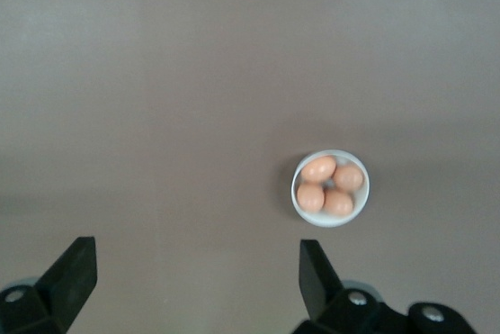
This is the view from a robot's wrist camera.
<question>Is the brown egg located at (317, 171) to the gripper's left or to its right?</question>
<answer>right</answer>
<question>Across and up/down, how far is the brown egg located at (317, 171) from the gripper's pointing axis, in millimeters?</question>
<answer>right 158 millimeters, down 61 millimeters</answer>
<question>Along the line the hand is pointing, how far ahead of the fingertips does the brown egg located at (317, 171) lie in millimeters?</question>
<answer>358 millimeters</answer>
